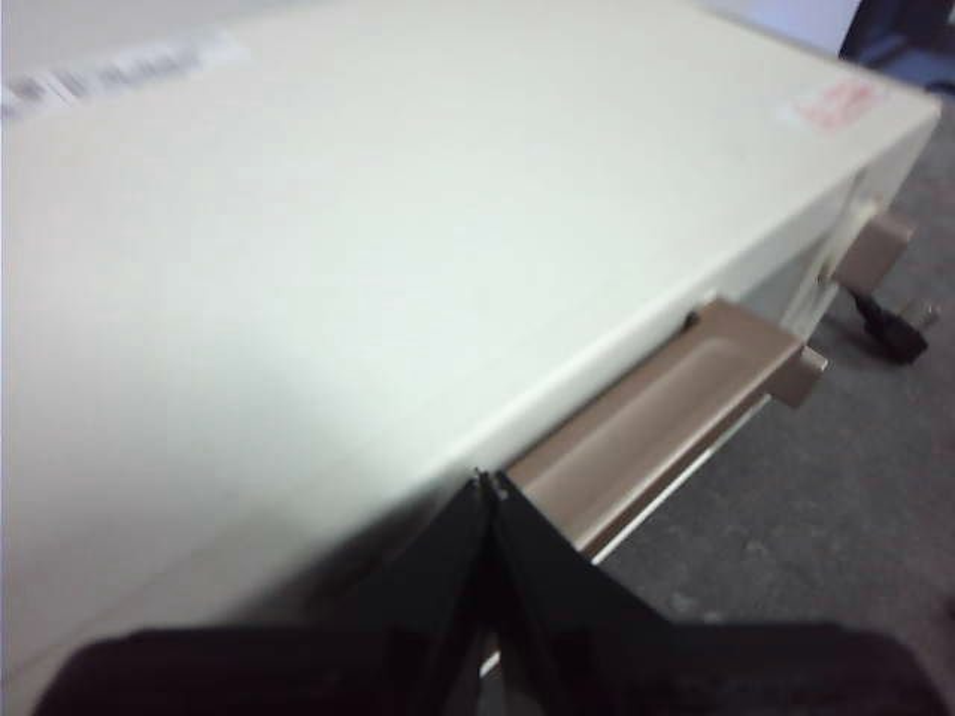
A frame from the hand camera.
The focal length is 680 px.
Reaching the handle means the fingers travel 0.043 meters right, 0.002 meters up and 0.043 meters forward.
